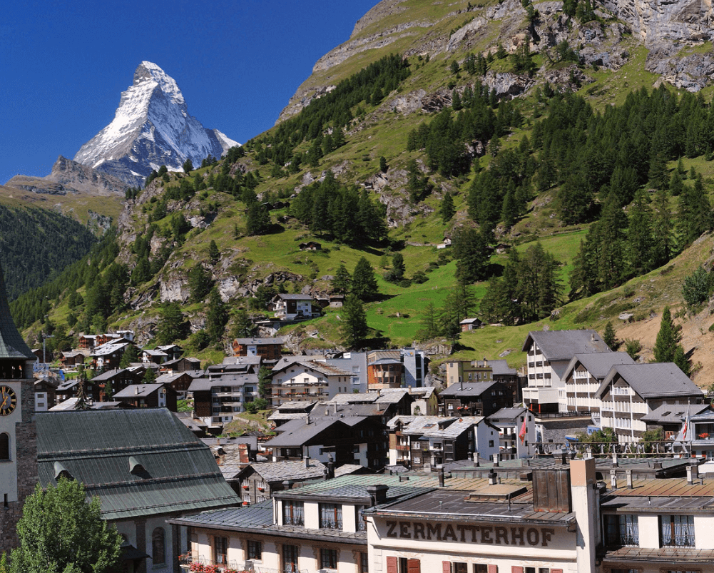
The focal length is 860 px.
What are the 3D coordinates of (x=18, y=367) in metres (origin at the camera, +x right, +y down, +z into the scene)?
(-26.56, 6.39, 66.50)

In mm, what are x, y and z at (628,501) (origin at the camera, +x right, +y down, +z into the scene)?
(12656, 10047, 40747)

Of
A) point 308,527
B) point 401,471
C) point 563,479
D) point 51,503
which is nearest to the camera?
point 563,479

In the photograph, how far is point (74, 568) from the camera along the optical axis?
54.3 meters

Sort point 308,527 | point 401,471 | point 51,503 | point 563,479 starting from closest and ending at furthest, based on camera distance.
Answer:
point 563,479 → point 308,527 → point 51,503 → point 401,471

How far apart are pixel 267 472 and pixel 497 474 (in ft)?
111

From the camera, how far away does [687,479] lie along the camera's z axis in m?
44.0

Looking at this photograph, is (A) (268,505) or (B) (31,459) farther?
(B) (31,459)

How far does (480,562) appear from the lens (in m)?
39.6

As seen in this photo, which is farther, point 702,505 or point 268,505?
point 268,505

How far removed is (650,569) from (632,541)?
1.49 meters

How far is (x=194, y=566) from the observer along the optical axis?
2054 inches

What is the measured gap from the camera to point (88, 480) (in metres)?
72.6

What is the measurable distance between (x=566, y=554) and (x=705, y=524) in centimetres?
594

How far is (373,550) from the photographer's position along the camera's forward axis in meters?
42.7

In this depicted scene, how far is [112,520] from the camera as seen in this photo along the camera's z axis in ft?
231

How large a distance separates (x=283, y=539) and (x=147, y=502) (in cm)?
3004

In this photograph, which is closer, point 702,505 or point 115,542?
point 702,505

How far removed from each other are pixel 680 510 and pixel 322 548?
62.0 feet

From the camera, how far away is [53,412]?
247 feet

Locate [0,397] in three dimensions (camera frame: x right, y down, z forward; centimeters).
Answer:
(-2735, 854, 6484)

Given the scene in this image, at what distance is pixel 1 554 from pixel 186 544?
16.5 meters

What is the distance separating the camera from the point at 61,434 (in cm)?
7421
